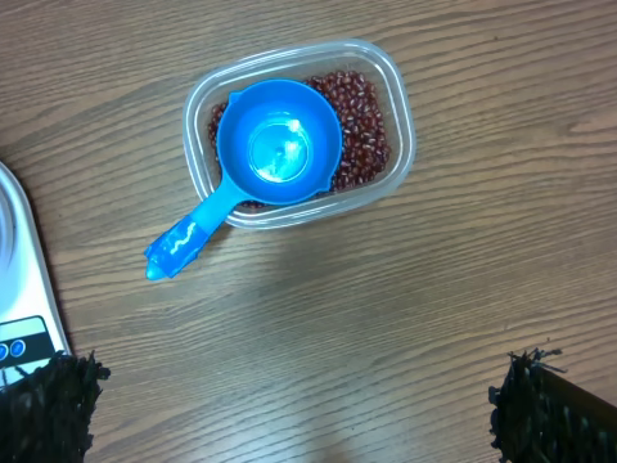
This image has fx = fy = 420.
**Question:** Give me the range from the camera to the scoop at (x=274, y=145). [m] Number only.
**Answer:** 0.317

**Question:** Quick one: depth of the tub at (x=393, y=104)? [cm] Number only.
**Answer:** 30.2

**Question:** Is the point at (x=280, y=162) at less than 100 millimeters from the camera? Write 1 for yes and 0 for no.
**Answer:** 0

